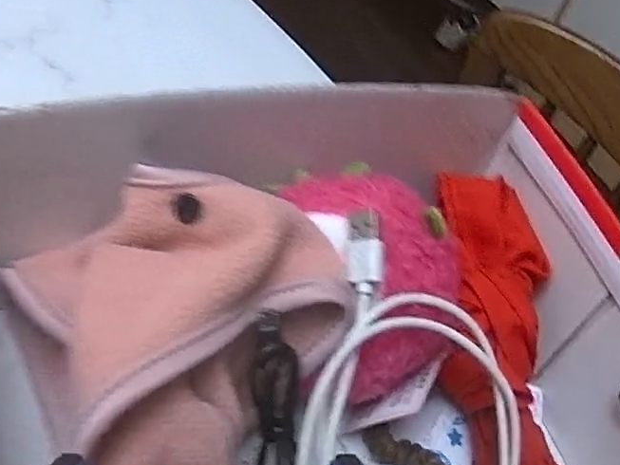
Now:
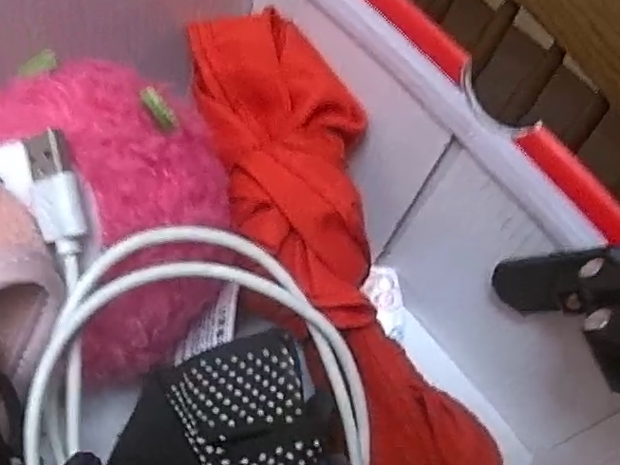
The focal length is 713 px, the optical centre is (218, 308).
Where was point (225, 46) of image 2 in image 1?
[465, 195]
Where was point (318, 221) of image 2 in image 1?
[509, 329]
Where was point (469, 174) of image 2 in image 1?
[615, 322]
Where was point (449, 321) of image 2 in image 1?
[573, 434]
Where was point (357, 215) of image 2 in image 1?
[534, 333]
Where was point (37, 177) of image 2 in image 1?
[355, 238]
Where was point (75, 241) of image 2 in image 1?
[371, 286]
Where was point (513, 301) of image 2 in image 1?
out of view
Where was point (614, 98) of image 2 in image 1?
out of view
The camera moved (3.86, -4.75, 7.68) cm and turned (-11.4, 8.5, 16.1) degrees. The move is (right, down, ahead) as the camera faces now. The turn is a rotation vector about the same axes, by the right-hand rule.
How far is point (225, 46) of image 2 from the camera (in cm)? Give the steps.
Match in image 1: (465, 195)
Lens distortion: too large to triangulate
Depth ≈ 22.1 cm
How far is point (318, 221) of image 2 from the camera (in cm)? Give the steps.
Match in image 1: (509, 329)
Lens distortion: too large to triangulate
Depth ≈ 19.6 cm
